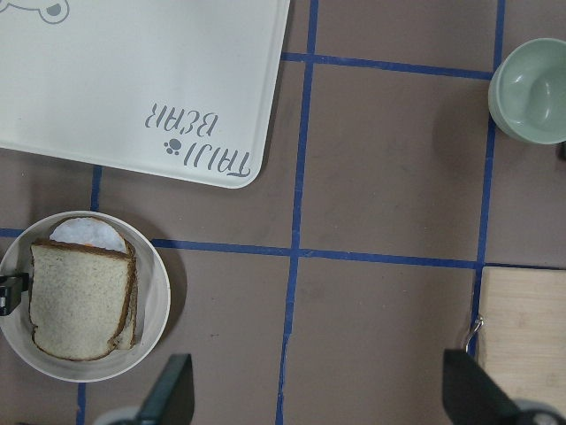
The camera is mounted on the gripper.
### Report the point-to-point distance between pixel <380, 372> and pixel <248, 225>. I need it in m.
0.248

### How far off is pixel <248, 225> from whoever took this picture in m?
0.503

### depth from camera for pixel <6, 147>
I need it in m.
0.476

